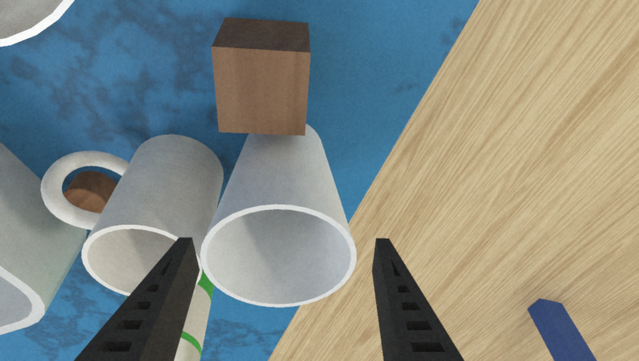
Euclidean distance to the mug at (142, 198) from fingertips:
13.1 cm
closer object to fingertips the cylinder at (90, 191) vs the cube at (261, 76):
the cube
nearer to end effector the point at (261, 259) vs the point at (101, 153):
the point at (261, 259)
